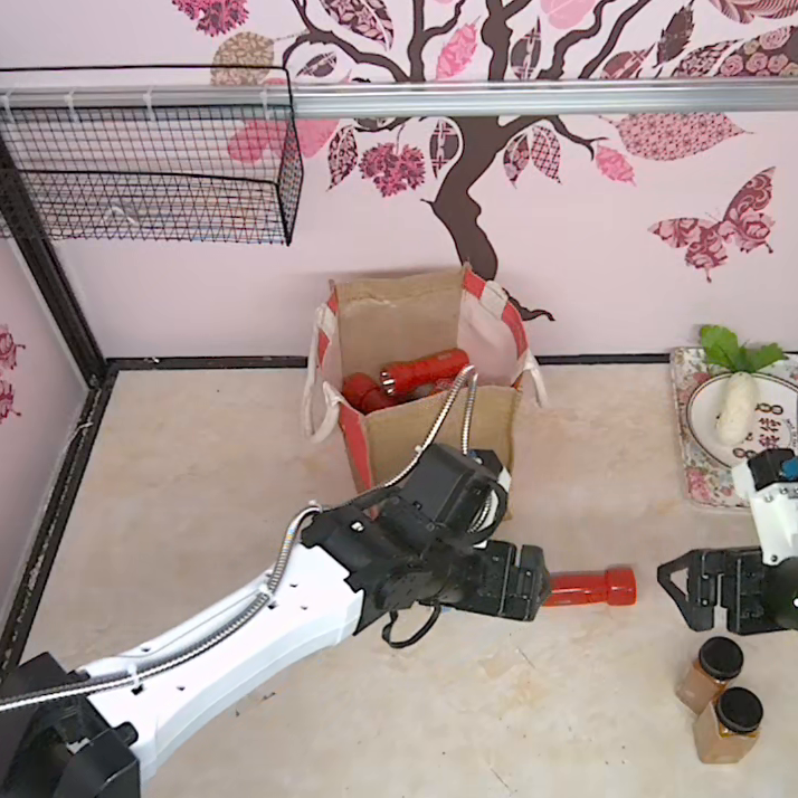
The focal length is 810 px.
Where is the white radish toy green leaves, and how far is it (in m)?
(742, 363), 1.191 m
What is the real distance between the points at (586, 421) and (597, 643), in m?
0.339
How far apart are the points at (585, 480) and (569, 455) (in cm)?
5.5
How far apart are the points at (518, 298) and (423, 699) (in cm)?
60.6
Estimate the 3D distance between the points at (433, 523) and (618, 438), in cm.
59.5
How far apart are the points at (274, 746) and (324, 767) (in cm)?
6.2
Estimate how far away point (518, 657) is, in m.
0.936
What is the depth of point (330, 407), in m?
0.880
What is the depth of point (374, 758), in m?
0.868
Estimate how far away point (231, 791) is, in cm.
84.0
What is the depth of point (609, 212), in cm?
110.5
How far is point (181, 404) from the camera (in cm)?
118.4
